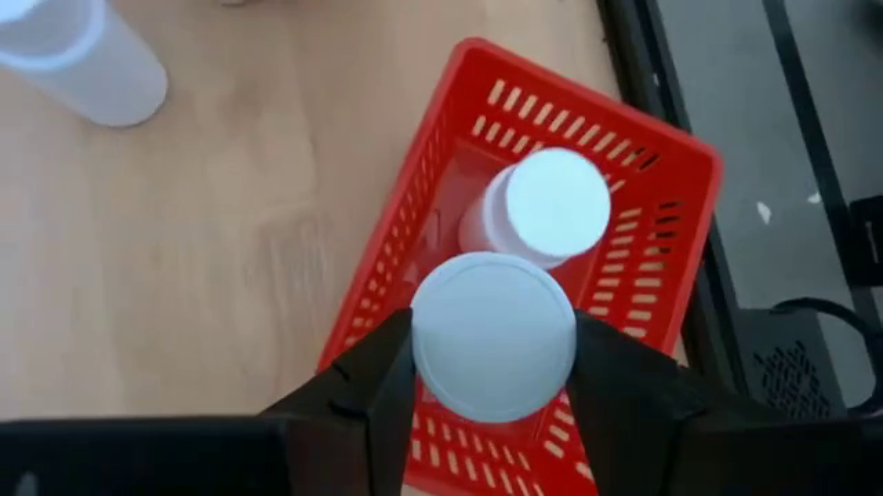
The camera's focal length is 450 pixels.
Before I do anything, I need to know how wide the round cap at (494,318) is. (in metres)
0.033

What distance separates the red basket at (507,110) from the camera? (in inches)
7.2

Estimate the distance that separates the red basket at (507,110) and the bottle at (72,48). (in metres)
0.151

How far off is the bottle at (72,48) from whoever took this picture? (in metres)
0.144

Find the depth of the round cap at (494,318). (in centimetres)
9.0

